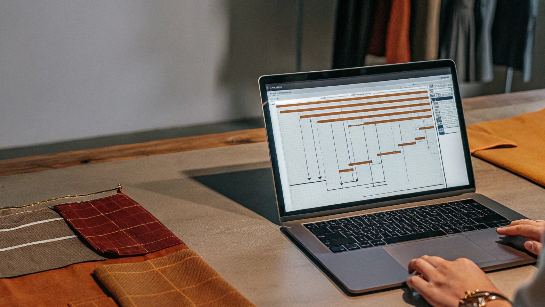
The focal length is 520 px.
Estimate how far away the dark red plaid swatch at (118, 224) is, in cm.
88.0
